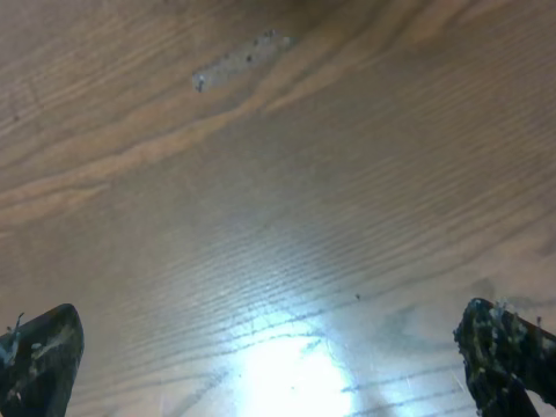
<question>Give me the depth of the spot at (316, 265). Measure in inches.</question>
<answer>11.7 inches, roughly.</answer>
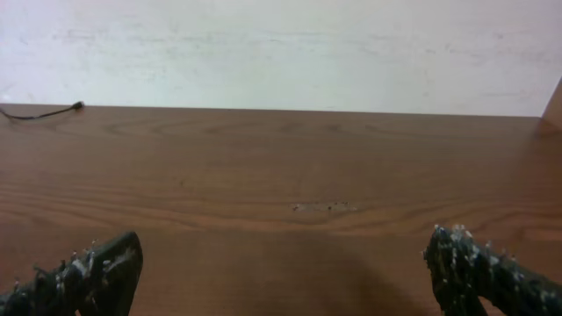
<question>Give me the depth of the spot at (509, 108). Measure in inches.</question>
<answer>23.7 inches, roughly.</answer>
